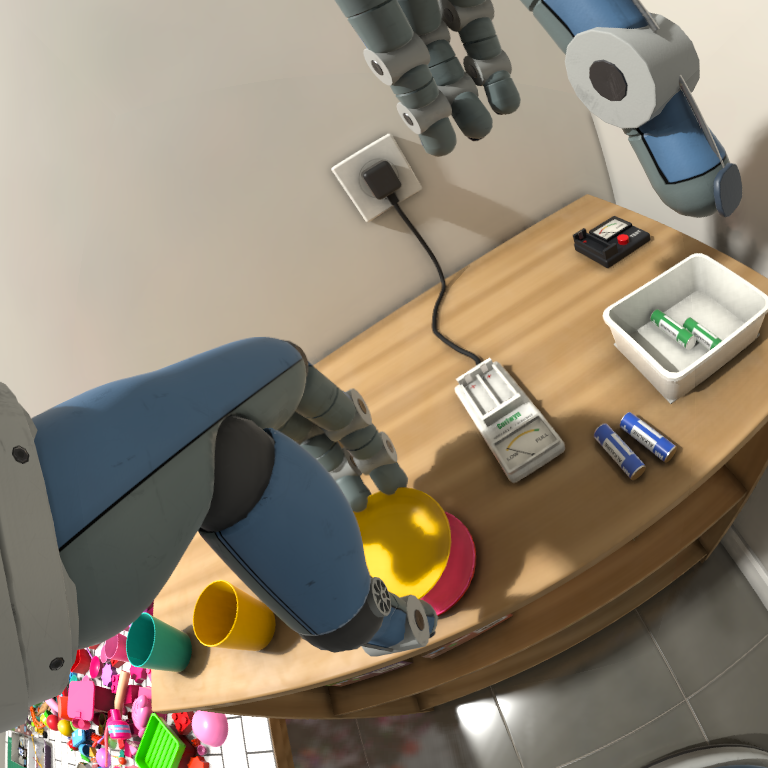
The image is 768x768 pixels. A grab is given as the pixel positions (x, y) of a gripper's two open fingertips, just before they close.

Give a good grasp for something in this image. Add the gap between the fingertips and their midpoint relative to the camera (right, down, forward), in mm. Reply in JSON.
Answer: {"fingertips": [[598, 418], [641, 495]], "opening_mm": 76, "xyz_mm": [176, 53, 258]}

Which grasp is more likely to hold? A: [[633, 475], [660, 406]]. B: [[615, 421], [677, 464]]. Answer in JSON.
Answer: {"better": "B", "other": "blocked"}

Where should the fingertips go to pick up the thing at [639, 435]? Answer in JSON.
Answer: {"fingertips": [[617, 418], [679, 462]]}

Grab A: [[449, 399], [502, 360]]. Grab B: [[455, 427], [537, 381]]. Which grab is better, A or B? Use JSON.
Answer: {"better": "B", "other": "off_balance"}

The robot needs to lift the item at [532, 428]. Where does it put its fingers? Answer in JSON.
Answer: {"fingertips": [[469, 439], [540, 394]]}

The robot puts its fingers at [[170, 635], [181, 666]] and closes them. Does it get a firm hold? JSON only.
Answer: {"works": false, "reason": "slips"}

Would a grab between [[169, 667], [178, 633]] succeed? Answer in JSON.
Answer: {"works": false, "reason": "too_narrow"}

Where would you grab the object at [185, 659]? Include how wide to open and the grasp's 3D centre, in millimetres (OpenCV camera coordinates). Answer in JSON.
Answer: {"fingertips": [[167, 680], [179, 620]], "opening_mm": 73, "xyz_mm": [-224, 283, 313]}

